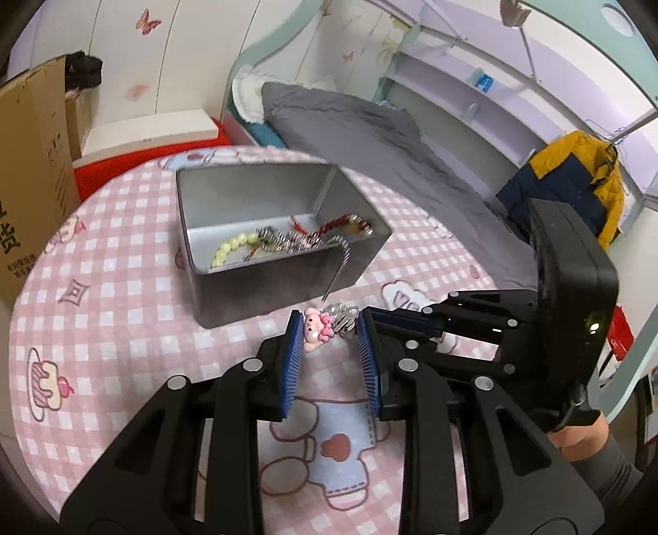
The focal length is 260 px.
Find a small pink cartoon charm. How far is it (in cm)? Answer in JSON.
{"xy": [318, 331], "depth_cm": 12.4}
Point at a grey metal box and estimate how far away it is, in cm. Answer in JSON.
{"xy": [222, 201], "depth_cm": 19.2}
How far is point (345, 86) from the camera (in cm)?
146.5
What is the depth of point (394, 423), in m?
0.152
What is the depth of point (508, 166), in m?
1.159
